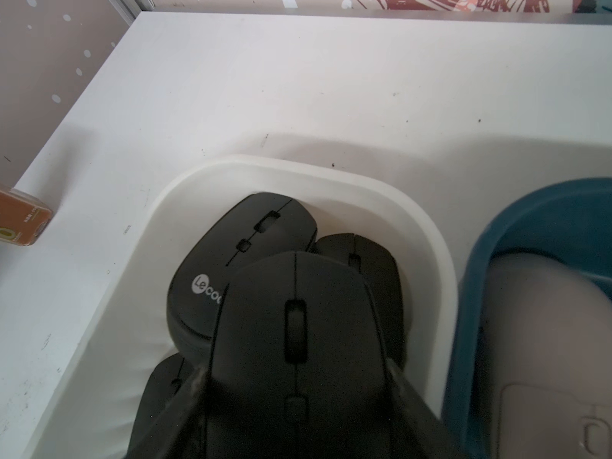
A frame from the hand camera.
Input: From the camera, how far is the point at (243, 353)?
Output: 7.7 centimetres.
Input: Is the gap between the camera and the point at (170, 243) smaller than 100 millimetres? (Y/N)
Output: N.
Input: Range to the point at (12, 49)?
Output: 30.8 centimetres.
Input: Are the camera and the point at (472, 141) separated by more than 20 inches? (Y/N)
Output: N.
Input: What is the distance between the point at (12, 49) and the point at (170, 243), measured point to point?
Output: 38.9 centimetres.
